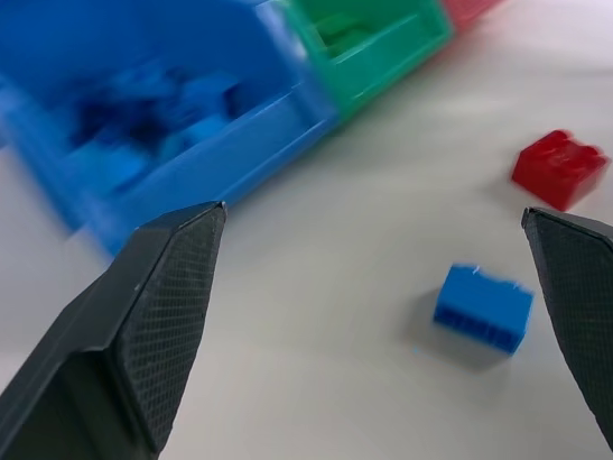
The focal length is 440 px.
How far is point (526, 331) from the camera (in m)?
0.15
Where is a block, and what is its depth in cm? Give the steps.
Pixel: (485, 307)
Edges: (442, 288), (527, 324)
Size in pixels = √((527 - 442)² + (324 - 288)²) = 92 px
Physical size ≈ 3.2 cm
Distance = focal length · physical size / size in pixels = 440 · 3.2 / 92 = 15.3 cm
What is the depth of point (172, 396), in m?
0.07
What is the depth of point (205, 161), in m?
0.18
